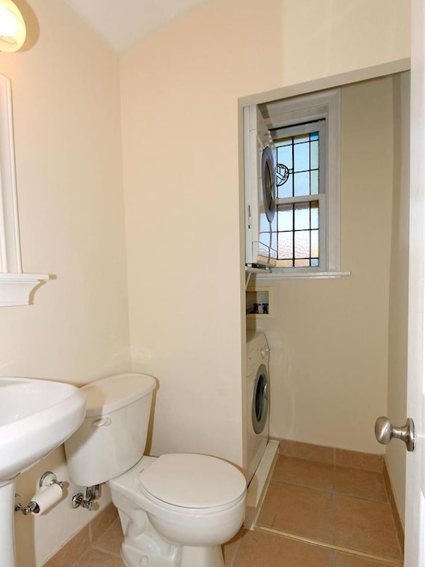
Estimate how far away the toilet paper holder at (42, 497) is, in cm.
126.2
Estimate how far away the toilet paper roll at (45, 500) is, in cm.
119.3
